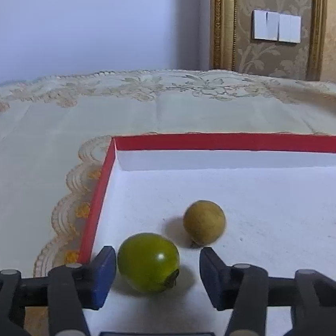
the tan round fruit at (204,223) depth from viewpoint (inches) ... 7.1
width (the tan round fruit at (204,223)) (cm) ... 2.7
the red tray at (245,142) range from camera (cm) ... 25.7
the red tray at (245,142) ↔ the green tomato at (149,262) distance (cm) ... 15.8
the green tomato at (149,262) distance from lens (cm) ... 14.7
